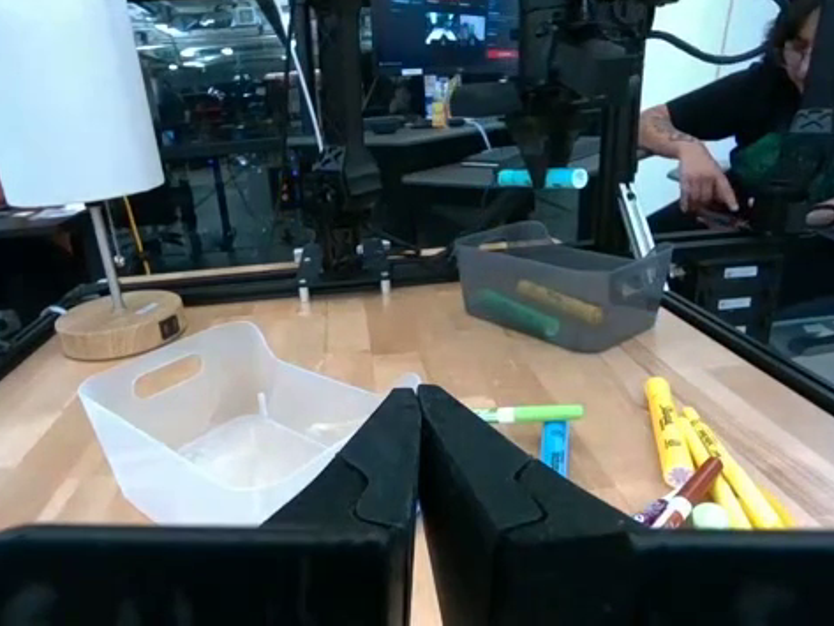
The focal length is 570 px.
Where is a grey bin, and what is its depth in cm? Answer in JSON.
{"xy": [559, 291], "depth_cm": 54.4}
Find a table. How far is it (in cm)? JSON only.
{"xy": [750, 415], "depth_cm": 43.2}
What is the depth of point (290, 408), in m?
0.45
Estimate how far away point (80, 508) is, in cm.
38.0
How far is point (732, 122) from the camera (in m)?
1.34
